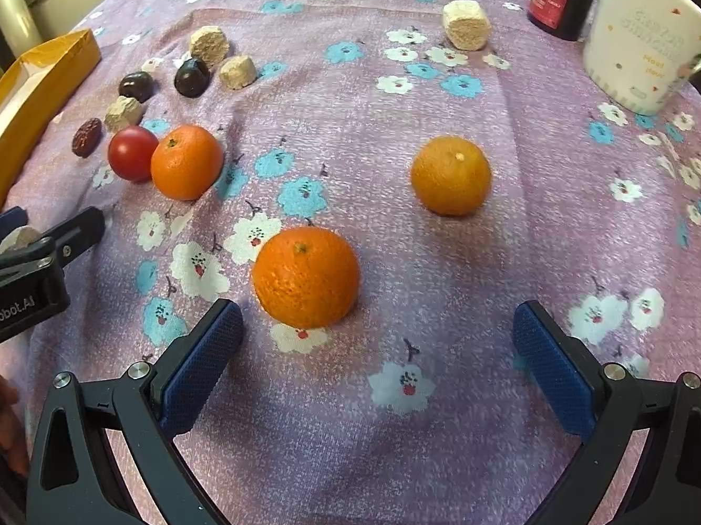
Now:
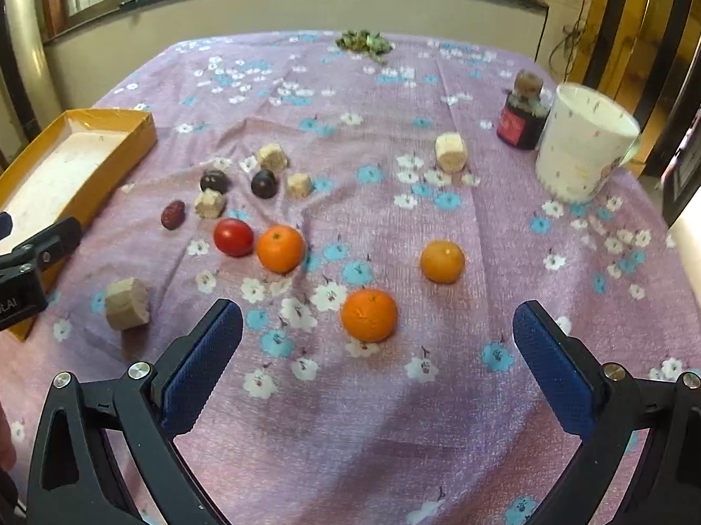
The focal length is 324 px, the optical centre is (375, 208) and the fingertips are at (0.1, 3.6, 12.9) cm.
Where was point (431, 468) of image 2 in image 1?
out of view
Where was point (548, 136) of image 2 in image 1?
[603, 11]
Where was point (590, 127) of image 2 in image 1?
out of view
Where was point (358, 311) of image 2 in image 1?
[274, 271]
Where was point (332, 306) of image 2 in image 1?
[254, 255]
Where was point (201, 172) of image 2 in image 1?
[123, 78]
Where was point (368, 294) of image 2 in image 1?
[294, 241]
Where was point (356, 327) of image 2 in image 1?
[273, 301]
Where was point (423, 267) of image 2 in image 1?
[416, 185]
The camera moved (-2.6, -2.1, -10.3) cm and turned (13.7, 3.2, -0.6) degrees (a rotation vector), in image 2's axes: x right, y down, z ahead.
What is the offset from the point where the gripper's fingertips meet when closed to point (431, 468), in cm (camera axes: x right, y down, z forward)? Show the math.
Match in image 1: out of view, so can't triangulate
Estimated depth ≈ 13.5 cm
Right of the camera ≈ 3.1 cm
Down from the camera ≈ 14.5 cm
Offset = (right, down, depth) - fingertips = (3.1, 14.5, 13.5) - (0.1, 3.6, 12.9) = (3.0, 10.9, 0.6) cm
Between the fingers? no
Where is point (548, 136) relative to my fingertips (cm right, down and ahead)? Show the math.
Match in image 1: (603, 11)
Lens distortion: too large to triangulate
Estimated depth ≈ 29.4 cm
Right of the camera ≈ 17.8 cm
Down from the camera ≈ -7.4 cm
Offset = (right, down, depth) - fingertips = (17.8, -7.4, 29.4) - (0.1, 3.6, 12.9) = (17.7, -11.0, 16.5) cm
Between the fingers? no
